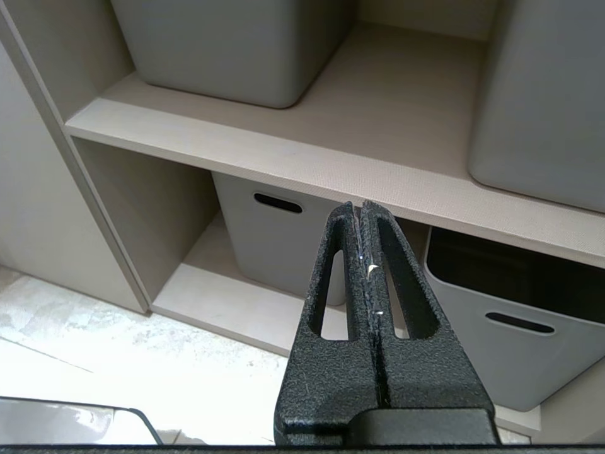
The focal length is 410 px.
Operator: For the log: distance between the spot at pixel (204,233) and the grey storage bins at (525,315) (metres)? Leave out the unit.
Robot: 0.674
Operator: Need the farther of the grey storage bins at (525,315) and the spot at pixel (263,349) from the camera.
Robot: spot at pixel (263,349)
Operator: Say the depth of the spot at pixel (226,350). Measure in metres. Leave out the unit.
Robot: 0.789
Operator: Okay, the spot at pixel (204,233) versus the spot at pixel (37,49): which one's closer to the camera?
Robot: spot at pixel (37,49)
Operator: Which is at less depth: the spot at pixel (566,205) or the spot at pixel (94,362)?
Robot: spot at pixel (566,205)
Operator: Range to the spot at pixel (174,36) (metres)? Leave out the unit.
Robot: 0.491
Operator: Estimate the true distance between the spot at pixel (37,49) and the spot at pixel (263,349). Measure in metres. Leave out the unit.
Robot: 0.579
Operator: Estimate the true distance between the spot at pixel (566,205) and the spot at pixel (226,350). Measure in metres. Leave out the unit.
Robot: 0.621
